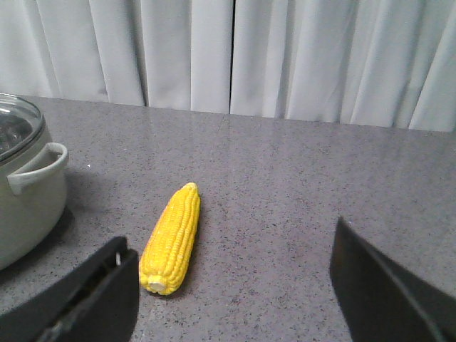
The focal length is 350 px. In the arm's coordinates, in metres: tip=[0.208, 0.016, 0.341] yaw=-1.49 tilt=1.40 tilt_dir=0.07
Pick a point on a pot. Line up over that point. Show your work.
Pot: at (33, 160)
Where the gripper would land: below the picture
Error right in the picture ~ -0.209 m
Error up in the picture ~ 0.245 m
Picture right, in the arm's axes = (cos(yaw), sin(yaw)) = (cos(-1.49), sin(-1.49)) = (0.081, -0.997)
Picture up, in the arm's axes = (-sin(yaw), cos(yaw)) = (0.997, 0.081)
Move = error right * picture right + error up * picture up = -0.209 * (0.081, -0.997) + 0.245 * (0.997, 0.081) = (0.227, 0.228) m
New position = tip + move = (0.208, 0.016) + (0.227, 0.228) = (0.435, 0.244) m
Distance to move = sqrt(0.227**2 + 0.228**2) = 0.322 m
Lined up before moving (within 0.02 m)? 0.322 >= 0.02, so no
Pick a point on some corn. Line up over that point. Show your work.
Corn: at (164, 263)
Where the gripper would land: below the picture
Error right in the picture ~ -0.068 m
Error up in the picture ~ 0.176 m
Picture right, in the arm's axes = (cos(yaw), sin(yaw)) = (cos(-1.49), sin(-1.49)) = (0.081, -0.997)
Picture up, in the arm's axes = (-sin(yaw), cos(yaw)) = (0.997, 0.081)
Move = error right * picture right + error up * picture up = -0.068 * (0.081, -0.997) + 0.176 * (0.997, 0.081) = (0.170, 0.082) m
New position = tip + move = (0.208, 0.016) + (0.170, 0.082) = (0.378, 0.098) m
Distance to move = sqrt(0.170**2 + 0.082**2) = 0.189 m
Lined up before moving (within 0.02 m)? 0.189 >= 0.02, so no
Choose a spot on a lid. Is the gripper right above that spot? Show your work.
Lid: at (21, 119)
Where the gripper would land: below the picture
Error right in the picture ~ -0.265 m
Error up in the picture ~ 0.335 m
Picture right, in the arm's axes = (cos(yaw), sin(yaw)) = (cos(-1.49), sin(-1.49)) = (0.081, -0.997)
Picture up, in the arm's axes = (-sin(yaw), cos(yaw)) = (0.997, 0.081)
Move = error right * picture right + error up * picture up = -0.265 * (0.081, -0.997) + 0.335 * (0.997, 0.081) = (0.313, 0.291) m
New position = tip + move = (0.208, 0.016) + (0.313, 0.291) = (0.521, 0.307) m
Distance to move = sqrt(0.313**2 + 0.291**2) = 0.427 m
Lined up (within 0.02 m)? 0.427 >= 0.02, so no
